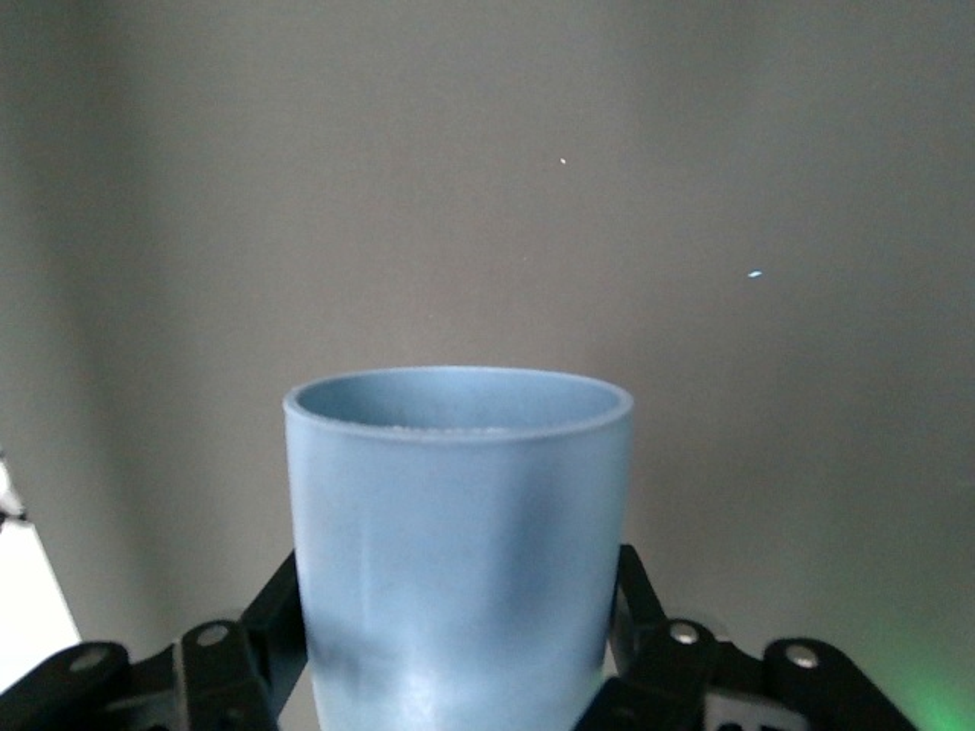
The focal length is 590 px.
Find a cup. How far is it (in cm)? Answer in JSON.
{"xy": [459, 494], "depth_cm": 10.2}
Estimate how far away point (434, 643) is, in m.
0.110
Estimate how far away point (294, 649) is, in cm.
13.3
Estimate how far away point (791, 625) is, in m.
0.558
